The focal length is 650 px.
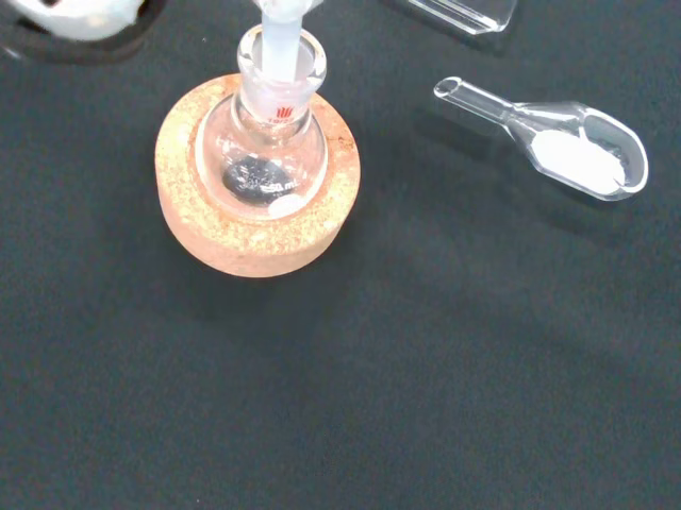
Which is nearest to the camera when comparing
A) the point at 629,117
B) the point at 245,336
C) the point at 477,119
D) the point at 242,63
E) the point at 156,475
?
the point at 242,63

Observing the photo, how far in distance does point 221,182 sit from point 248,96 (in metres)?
0.04

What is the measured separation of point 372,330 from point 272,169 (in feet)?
0.26

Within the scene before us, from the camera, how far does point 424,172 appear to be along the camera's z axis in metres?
0.30

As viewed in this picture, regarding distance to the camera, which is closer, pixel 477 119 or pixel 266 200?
pixel 266 200

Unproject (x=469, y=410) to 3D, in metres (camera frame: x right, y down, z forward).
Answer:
(0.052, 0.064, 0.267)

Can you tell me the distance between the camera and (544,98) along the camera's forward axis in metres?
0.33

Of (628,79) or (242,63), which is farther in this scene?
(628,79)

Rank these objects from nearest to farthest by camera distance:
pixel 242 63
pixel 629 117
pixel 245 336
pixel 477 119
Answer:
pixel 242 63 < pixel 245 336 < pixel 477 119 < pixel 629 117

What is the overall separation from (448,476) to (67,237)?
6.90 inches

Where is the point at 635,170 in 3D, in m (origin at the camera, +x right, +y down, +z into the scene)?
(0.138, -0.040, 0.309)

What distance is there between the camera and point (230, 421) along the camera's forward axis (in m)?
0.24

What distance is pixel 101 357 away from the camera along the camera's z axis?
0.794 ft

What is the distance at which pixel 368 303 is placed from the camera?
27.2 centimetres

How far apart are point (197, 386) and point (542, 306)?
0.15 m

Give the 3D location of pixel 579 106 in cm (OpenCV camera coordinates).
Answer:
(10.8, -6.9, 30.0)

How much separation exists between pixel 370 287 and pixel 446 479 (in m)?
0.08

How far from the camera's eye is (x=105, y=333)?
9.66 inches

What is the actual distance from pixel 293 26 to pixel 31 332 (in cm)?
14.7

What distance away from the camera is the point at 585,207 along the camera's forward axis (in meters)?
0.31

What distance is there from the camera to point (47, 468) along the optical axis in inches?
8.92

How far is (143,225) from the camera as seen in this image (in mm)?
262
